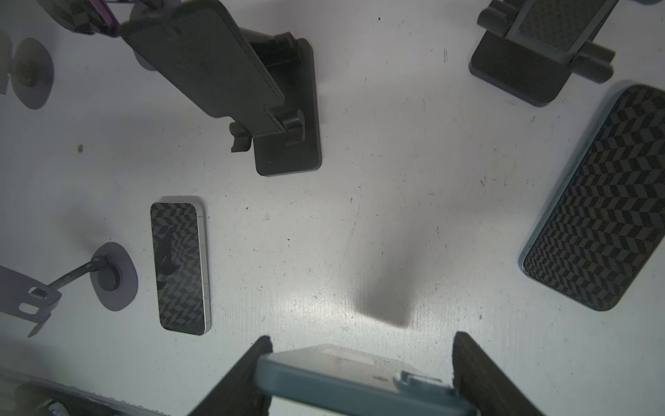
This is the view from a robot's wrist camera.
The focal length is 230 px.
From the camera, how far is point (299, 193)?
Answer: roughly 9.4 in
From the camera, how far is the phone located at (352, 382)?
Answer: roughly 2.6 in
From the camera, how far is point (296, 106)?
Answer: roughly 8.8 in
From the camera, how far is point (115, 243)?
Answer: roughly 12.0 in
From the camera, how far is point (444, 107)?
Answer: roughly 7.9 in
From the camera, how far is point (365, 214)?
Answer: roughly 8.8 in
